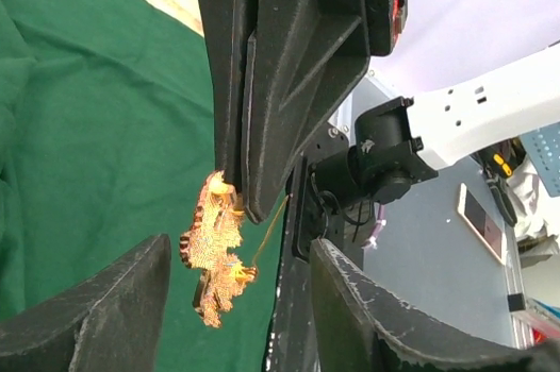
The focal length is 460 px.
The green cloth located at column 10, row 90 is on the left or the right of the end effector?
left
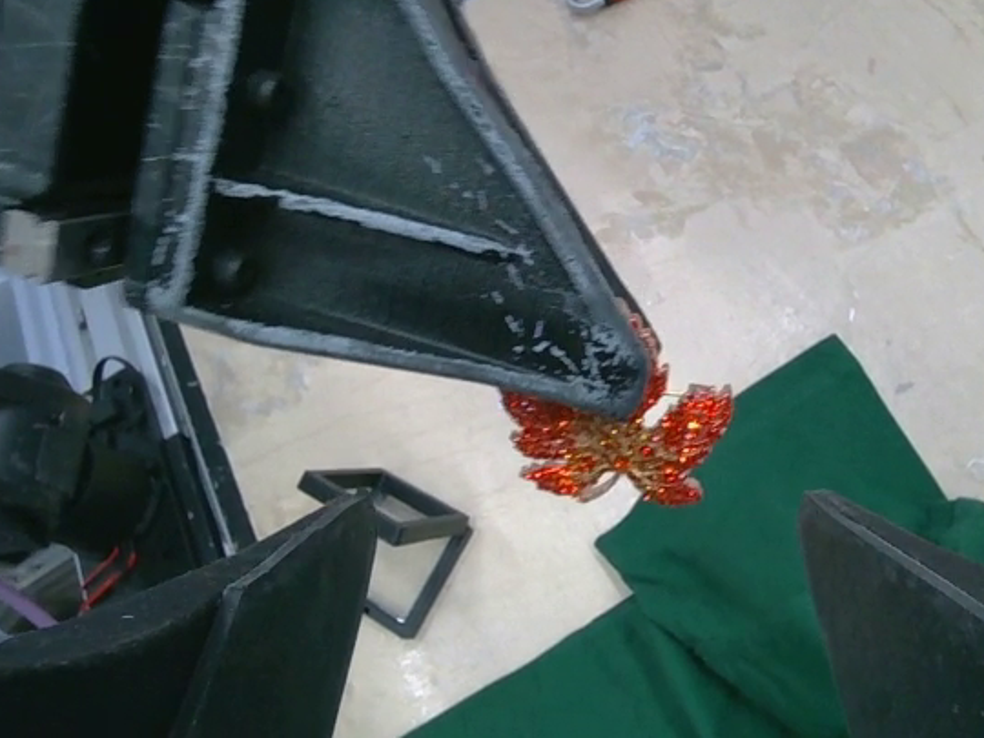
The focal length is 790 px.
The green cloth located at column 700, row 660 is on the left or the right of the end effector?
right
